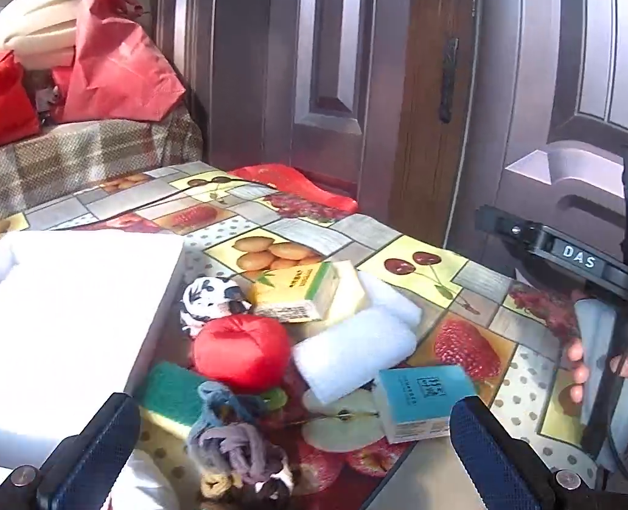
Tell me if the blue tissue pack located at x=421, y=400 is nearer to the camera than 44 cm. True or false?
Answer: True.
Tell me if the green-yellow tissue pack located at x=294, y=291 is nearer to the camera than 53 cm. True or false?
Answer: True.
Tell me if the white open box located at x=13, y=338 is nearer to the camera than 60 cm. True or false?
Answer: True.
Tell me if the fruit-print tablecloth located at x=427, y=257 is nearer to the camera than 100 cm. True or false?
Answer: True.
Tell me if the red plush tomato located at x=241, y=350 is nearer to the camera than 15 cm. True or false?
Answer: False.
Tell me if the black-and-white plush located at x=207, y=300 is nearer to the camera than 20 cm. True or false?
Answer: False.
